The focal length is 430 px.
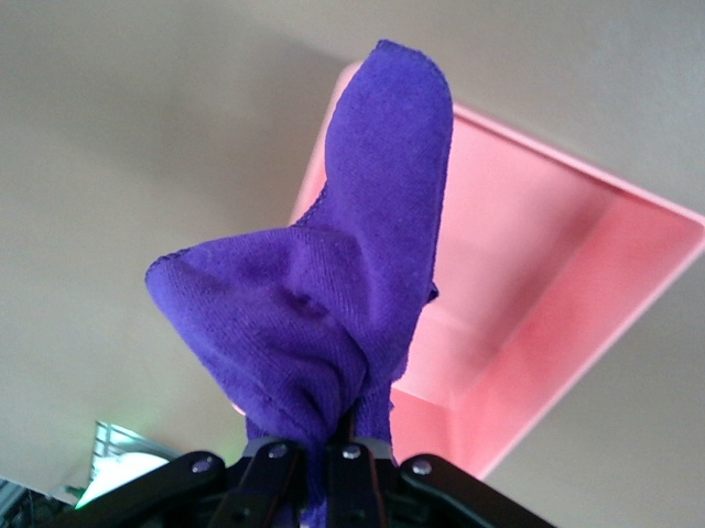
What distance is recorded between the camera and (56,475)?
706mm

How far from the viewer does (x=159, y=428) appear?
23.48 inches

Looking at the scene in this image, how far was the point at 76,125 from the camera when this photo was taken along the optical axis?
15.24 inches

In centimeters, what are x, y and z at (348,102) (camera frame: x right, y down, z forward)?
(-0.2, -5.4, 14.2)

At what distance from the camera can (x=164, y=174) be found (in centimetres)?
39.9

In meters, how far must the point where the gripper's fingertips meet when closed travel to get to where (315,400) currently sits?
0.039

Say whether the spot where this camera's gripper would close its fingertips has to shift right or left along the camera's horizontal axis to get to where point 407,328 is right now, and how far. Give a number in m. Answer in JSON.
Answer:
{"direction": "right", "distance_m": 0.027}

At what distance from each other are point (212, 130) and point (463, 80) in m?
0.214

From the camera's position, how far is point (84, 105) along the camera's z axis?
14.78 inches

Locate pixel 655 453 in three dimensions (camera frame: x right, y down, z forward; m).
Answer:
(0.339, 0.212, 0.476)

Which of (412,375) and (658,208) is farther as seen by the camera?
(412,375)

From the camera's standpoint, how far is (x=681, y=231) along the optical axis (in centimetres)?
26.5

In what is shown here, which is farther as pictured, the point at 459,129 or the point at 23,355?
the point at 23,355

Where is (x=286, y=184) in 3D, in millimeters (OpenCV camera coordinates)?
(-62, -74, 386)

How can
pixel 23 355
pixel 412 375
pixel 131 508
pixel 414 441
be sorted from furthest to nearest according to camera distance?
pixel 23 355
pixel 412 375
pixel 414 441
pixel 131 508

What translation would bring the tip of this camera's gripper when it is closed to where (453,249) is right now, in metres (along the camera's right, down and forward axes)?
(0.100, -0.075, 0.227)

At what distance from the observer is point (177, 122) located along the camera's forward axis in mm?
372

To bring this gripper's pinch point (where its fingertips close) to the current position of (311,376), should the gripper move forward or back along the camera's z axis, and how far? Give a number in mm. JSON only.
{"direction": "back", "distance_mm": 35}

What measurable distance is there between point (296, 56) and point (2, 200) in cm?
35.4

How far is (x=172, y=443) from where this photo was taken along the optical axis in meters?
0.610

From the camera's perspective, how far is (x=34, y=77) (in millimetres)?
369

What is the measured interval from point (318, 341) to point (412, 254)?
0.040 metres

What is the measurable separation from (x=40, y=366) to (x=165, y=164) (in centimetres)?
38.2

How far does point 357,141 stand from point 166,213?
1.111ft

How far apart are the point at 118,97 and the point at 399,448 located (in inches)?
16.48

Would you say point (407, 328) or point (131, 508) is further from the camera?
point (407, 328)

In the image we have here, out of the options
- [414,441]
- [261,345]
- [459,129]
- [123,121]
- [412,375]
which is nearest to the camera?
[261,345]
